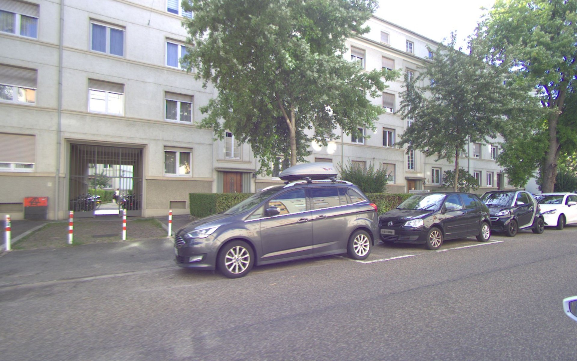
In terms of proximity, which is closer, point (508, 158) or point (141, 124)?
point (141, 124)

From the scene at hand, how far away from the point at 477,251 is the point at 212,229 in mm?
6139

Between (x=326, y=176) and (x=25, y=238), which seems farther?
(x=25, y=238)

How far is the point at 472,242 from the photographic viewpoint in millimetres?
8367

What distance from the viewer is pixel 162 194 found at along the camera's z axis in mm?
16502

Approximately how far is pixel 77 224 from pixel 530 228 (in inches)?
687

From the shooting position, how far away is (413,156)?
28236 mm

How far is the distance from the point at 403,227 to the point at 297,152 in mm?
6743

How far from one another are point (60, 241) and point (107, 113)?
8.79 m

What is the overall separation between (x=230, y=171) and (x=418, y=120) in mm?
11584

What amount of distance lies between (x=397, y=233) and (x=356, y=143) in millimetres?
17260

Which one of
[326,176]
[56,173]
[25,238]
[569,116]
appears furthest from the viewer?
[569,116]

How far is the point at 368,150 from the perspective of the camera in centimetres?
2476

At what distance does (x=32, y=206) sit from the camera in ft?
43.9

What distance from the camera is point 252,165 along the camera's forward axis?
63.9ft

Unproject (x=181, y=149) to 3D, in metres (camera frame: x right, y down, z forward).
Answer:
(-6.54, -1.87, 17.68)

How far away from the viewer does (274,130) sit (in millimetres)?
13393

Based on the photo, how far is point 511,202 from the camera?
10.1m

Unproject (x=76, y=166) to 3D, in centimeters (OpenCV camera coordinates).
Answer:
(-1324, -98, 1826)

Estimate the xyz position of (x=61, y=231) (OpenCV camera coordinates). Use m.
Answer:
(-7.95, 1.63, 10.24)

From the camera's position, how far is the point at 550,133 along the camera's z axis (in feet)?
73.1

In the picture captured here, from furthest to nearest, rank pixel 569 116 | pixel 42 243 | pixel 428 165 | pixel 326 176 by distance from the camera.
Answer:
pixel 428 165 > pixel 569 116 > pixel 42 243 > pixel 326 176

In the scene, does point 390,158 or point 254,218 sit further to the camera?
point 390,158
